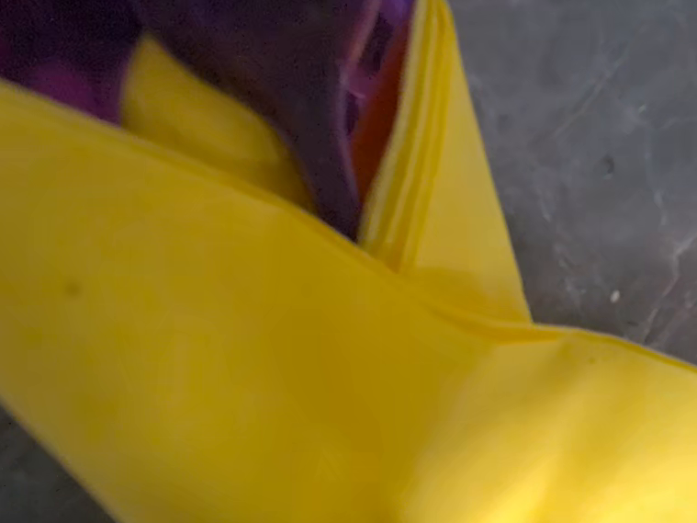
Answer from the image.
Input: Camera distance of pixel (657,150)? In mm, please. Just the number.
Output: 94
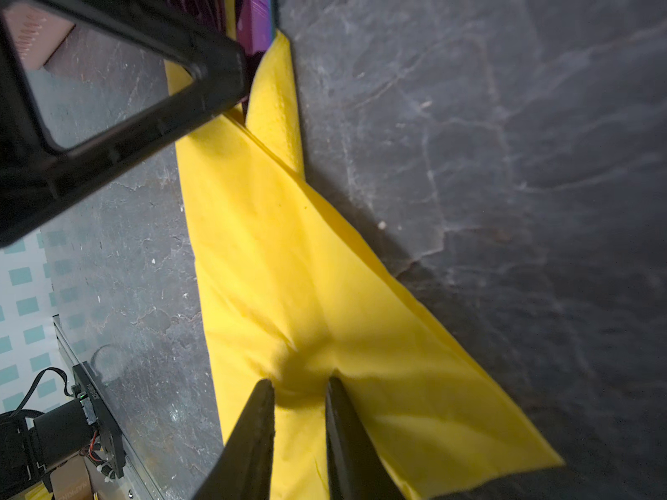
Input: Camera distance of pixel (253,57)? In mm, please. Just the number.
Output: 85
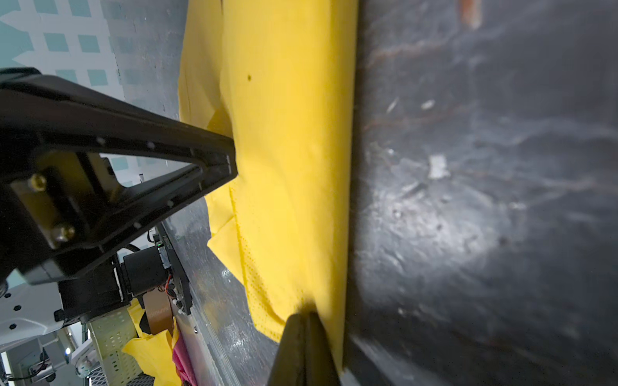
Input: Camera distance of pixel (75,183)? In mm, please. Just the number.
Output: 100
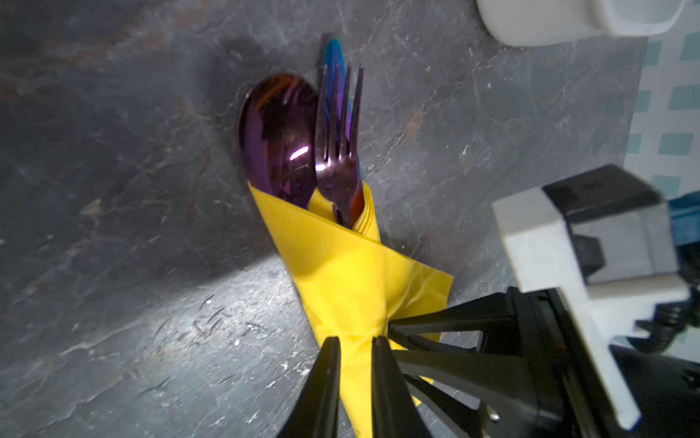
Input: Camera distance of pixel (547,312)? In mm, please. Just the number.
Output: 139
